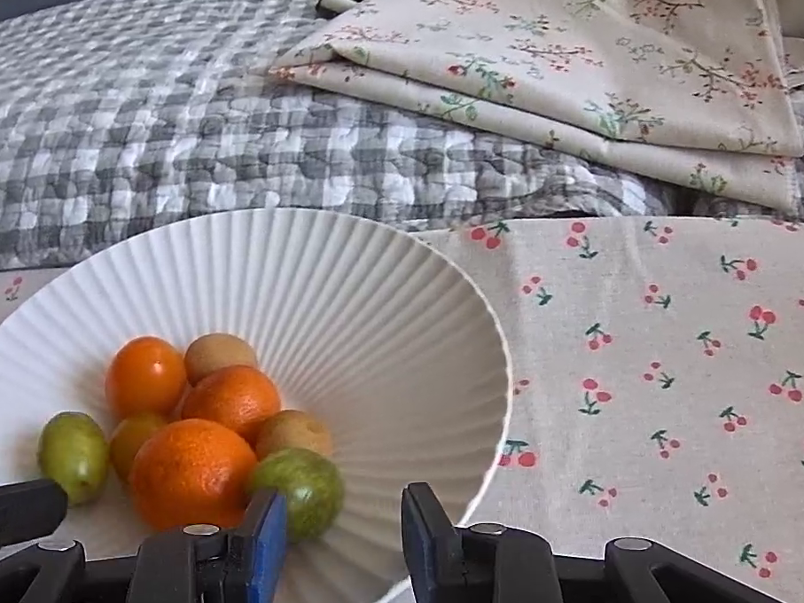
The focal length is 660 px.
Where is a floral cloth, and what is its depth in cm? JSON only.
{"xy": [597, 66], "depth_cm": 36.4}
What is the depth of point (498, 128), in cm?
32.9
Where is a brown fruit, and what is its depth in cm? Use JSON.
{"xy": [292, 426], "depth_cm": 20.9}
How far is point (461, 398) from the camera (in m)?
0.21
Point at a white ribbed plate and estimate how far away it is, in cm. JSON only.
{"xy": [370, 334], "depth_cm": 25.4}
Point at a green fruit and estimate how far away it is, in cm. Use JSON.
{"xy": [311, 482], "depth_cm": 18.3}
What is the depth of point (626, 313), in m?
0.27
